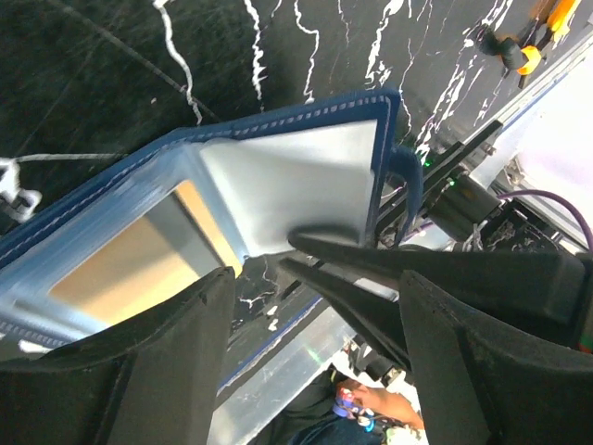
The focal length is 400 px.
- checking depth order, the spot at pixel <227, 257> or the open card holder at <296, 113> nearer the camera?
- The open card holder at <296, 113>.
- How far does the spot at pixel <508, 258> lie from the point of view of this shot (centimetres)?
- 13.7 cm.
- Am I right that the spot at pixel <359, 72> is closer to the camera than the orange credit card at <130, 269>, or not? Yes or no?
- No.
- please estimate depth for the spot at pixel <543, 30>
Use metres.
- 0.318 m.
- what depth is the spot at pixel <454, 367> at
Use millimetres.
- 86 mm.
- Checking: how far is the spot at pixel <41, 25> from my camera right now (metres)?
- 0.090 m.
